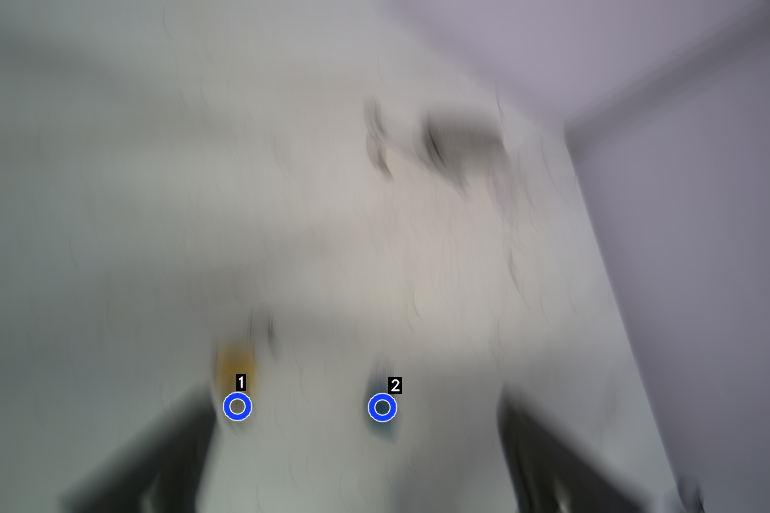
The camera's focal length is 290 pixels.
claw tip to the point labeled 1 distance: 0.142 metres
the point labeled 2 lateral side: right
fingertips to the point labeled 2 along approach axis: 0.101 metres
